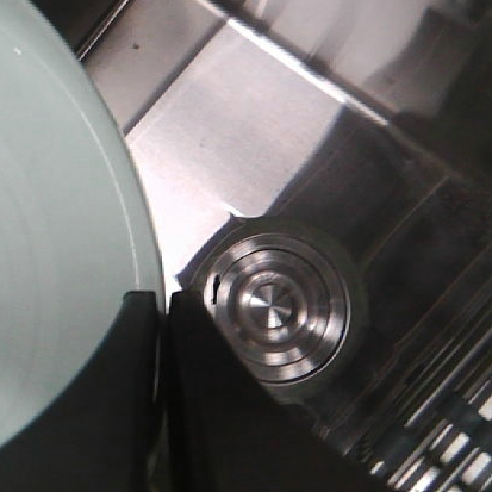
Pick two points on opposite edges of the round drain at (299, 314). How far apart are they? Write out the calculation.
True span ≈ 12.1 cm
Edges: (230, 235), (340, 361)
Span in the image = √((340 - 230)² + (361 - 235)²) = 167 px
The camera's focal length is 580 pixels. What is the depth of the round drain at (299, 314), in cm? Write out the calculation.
Depth = focal length · true span / span in the image = 580 · 12.1 / 167 = 42.0 cm
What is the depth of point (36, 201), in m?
0.140
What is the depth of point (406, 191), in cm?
42.1
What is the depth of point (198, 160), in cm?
48.6
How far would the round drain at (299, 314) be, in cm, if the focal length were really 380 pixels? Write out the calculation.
Depth = focal length · true span / span in the image = 380 · 12.1 / 167 = 27.5 cm
